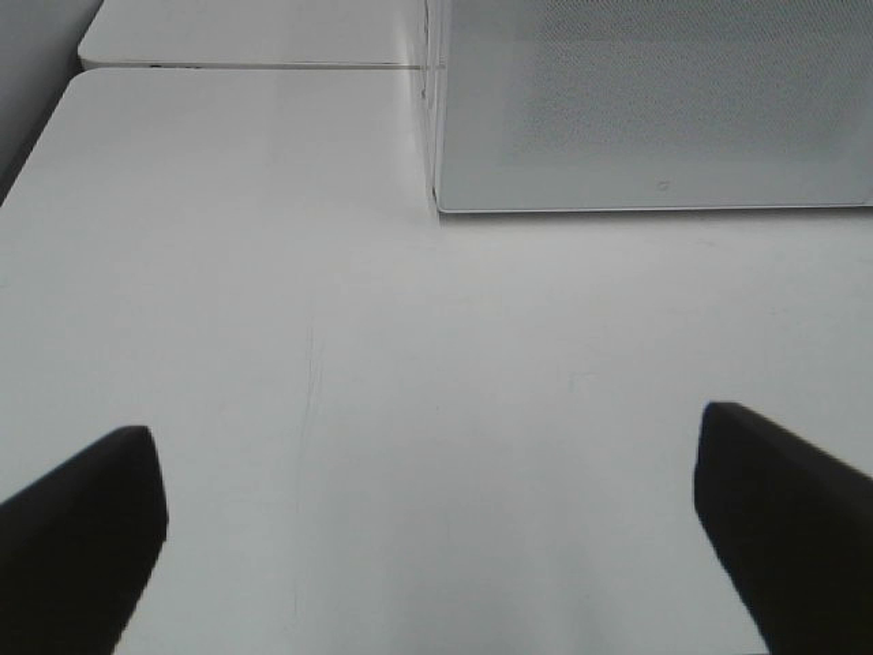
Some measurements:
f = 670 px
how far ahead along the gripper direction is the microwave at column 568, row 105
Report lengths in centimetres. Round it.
Approximately 38 centimetres
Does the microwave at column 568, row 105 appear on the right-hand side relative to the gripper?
Yes
